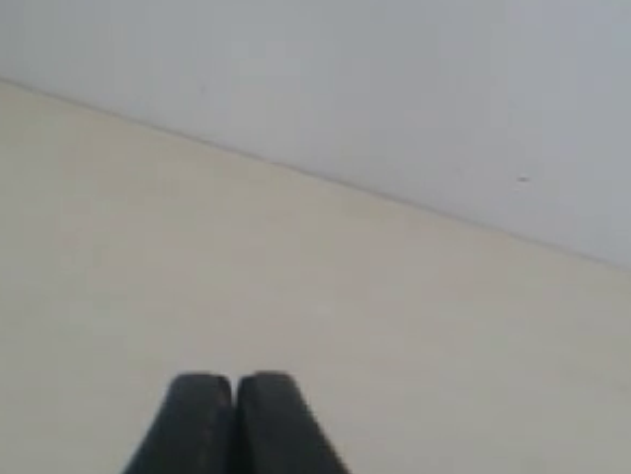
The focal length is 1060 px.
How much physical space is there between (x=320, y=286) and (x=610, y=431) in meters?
0.187

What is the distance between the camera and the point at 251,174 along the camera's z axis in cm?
79.3

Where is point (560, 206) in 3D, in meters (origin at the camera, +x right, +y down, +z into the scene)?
(0.167, -0.022, 0.749)

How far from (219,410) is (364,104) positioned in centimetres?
67.1

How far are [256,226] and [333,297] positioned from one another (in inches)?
3.64

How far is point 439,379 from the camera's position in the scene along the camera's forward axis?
608mm

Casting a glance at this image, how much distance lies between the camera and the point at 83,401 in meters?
0.545

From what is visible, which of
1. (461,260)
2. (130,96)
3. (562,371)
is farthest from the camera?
(130,96)

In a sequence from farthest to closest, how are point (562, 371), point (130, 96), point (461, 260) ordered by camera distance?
1. point (130, 96)
2. point (461, 260)
3. point (562, 371)

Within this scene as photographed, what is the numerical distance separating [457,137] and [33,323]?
32.4 cm

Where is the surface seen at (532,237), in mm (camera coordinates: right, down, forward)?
(152, -1, 767)

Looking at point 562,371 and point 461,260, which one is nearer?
point 562,371

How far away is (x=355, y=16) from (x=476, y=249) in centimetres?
18.1

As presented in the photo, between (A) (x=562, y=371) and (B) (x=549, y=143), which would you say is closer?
(A) (x=562, y=371)

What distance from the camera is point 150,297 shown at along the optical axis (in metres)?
0.634

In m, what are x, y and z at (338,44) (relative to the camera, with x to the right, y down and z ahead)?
(0.016, -0.136, 0.751)

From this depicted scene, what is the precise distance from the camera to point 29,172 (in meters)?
0.745

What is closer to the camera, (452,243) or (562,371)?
(562,371)

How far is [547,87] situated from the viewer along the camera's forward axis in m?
0.710

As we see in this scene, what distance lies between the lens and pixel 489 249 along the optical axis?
29.46 inches

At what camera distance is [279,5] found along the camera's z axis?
75.2 centimetres

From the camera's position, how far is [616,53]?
2.245 ft

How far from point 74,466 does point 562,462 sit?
24.4 cm
